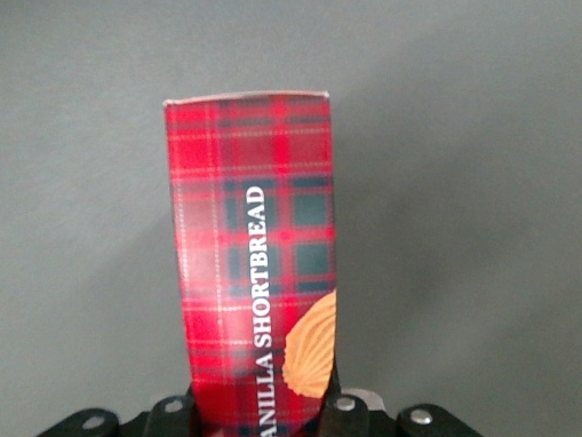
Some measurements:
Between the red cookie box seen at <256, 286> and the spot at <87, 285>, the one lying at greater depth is the spot at <87, 285>.
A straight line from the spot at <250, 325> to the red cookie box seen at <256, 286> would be 1.0 cm long.
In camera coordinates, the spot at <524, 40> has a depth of 28.4 cm.
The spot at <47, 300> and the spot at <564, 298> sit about 36.0 cm from each other.
